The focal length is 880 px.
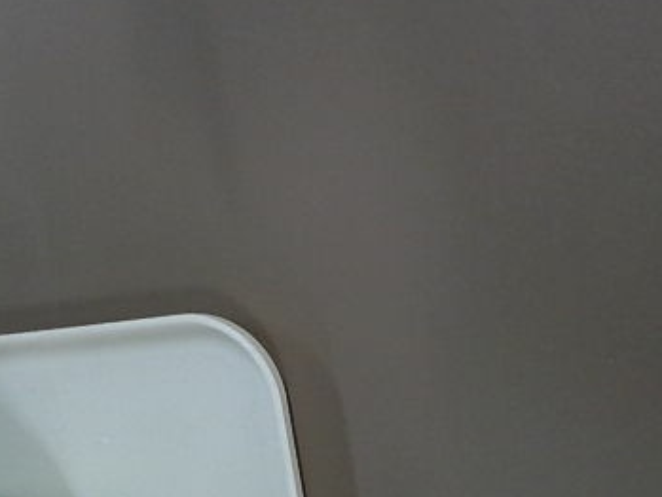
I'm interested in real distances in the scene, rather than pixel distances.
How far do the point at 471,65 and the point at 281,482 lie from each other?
161mm

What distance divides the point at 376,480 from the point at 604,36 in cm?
16.5

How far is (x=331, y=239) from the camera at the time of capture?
0.982 ft

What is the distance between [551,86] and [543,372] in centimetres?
9.0

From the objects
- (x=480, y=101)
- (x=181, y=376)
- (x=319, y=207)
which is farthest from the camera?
(x=181, y=376)

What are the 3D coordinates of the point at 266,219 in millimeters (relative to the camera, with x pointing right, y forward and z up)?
(-23, 307, 10)

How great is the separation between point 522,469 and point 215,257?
0.13 meters

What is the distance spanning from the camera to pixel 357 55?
286 millimetres

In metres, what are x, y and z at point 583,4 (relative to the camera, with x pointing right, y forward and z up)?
(0.075, 0.258, 0.073)

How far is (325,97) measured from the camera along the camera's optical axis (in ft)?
0.96

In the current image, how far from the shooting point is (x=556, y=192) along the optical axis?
0.27 metres

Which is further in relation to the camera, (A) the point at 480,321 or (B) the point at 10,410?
(B) the point at 10,410

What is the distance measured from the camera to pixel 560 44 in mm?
262

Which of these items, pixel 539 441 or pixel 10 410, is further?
pixel 10 410

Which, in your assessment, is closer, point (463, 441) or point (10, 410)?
point (463, 441)

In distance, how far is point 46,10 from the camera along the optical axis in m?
0.33

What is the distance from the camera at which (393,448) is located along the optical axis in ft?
0.99

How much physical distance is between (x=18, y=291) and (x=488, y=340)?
0.19m

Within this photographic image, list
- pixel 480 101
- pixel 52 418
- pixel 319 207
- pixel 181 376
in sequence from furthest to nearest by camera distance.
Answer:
pixel 52 418 > pixel 181 376 > pixel 319 207 > pixel 480 101

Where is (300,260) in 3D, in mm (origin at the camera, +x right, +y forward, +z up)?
(-10, 304, -4)

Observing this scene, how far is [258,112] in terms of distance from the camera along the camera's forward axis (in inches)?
11.91

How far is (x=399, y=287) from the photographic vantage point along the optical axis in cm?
29.3
